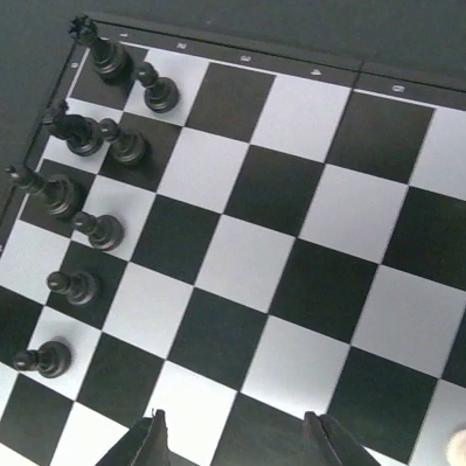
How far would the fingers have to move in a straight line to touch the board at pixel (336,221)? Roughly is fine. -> 10cm
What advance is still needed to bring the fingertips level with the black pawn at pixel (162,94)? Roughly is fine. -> 14cm
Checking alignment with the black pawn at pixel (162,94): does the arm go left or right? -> Left
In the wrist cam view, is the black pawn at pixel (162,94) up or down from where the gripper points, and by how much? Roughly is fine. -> Up: 6cm
